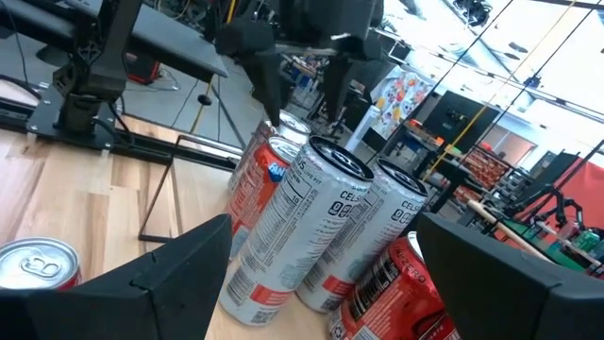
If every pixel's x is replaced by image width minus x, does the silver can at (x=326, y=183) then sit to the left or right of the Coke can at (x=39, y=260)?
left
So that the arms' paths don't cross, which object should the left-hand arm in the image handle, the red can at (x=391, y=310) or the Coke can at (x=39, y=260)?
the Coke can
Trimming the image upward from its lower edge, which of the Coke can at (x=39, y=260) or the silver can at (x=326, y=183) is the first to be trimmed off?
the Coke can
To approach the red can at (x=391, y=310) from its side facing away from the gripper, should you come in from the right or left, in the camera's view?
right
